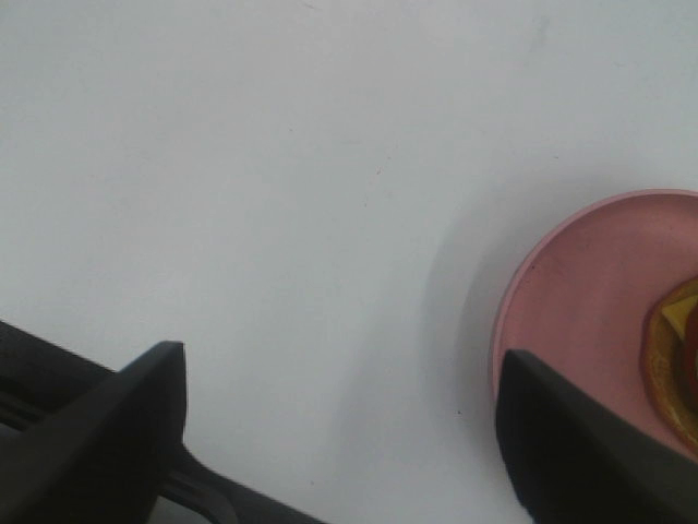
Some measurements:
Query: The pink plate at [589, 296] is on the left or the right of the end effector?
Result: Right.
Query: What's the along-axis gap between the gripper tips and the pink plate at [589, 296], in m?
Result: 0.176 meters.
